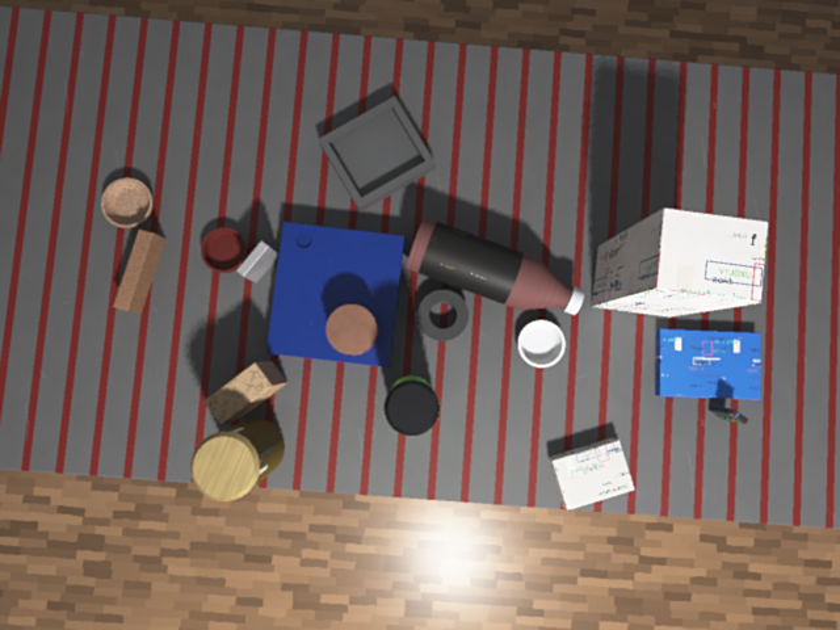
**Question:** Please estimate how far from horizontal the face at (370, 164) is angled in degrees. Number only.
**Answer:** 0

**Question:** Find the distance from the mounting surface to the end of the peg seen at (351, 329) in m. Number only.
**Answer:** 0.038

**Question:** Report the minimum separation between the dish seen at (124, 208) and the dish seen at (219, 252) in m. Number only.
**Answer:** 0.070

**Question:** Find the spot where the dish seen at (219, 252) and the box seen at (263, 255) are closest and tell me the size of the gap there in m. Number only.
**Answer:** 0.014

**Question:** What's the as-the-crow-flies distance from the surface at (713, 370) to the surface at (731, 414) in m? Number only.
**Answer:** 0.058

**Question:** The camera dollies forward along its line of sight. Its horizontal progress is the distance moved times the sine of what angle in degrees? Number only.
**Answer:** 4

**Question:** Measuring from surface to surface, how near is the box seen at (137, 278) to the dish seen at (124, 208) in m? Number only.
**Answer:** 0.012

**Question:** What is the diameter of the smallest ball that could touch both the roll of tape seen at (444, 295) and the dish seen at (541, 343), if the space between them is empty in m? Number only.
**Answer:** 0.062

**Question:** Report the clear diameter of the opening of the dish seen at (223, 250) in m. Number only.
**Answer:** 0.047

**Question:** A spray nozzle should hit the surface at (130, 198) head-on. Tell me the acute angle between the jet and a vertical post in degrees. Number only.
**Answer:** 0

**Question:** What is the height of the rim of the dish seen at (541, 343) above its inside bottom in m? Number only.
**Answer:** 0.014

